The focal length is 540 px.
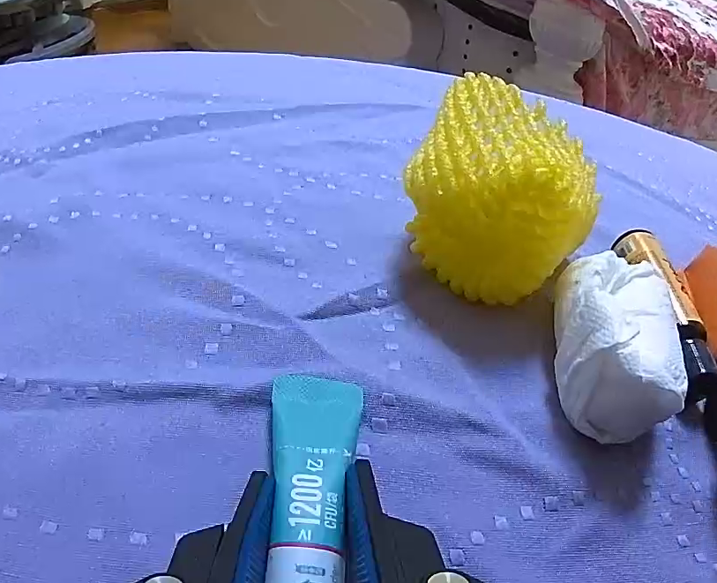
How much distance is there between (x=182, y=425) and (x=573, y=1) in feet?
1.988

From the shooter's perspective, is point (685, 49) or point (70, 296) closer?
point (70, 296)

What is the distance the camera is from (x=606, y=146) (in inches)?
12.00

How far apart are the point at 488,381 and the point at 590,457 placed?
0.038m

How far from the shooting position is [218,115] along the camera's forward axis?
0.849ft

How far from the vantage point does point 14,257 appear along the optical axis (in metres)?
0.167

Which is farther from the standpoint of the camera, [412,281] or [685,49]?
[685,49]

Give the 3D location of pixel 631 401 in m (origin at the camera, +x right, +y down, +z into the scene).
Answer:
(0.072, 0.027, 0.127)

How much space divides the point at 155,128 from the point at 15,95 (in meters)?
0.121

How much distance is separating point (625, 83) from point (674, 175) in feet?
1.595

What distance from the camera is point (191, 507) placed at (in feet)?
0.378

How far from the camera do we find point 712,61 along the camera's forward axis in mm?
749

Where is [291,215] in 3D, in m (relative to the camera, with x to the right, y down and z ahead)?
(-0.025, -0.029, 0.203)

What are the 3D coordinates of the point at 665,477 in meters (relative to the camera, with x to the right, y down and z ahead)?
(0.096, 0.053, 0.140)

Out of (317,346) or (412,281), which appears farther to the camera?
(412,281)

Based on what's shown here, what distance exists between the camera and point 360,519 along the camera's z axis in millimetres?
96

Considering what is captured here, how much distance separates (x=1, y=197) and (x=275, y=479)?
0.578 ft

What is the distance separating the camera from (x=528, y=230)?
15.8 cm

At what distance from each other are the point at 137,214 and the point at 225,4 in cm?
161.6

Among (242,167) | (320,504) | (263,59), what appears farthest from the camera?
(263,59)

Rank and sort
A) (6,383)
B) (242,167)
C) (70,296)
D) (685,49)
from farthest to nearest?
(685,49) > (242,167) > (70,296) > (6,383)

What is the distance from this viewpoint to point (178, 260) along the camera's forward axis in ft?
0.578

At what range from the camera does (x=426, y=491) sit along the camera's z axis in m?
0.129
